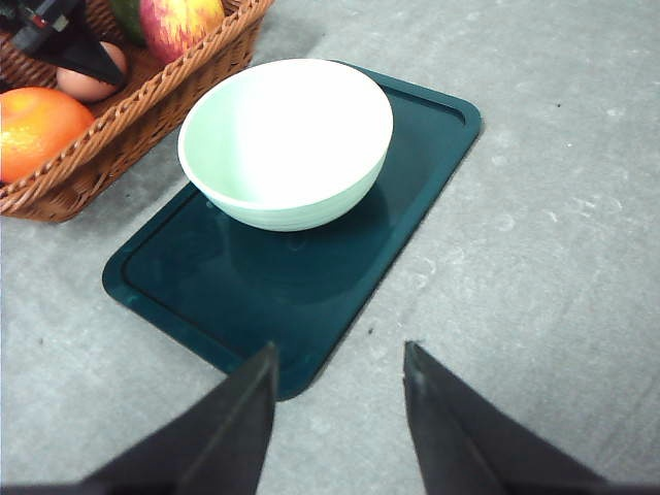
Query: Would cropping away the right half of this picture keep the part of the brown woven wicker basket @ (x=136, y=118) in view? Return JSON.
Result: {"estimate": "yes"}
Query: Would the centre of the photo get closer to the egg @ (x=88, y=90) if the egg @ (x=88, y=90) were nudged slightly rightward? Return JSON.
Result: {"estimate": "yes"}
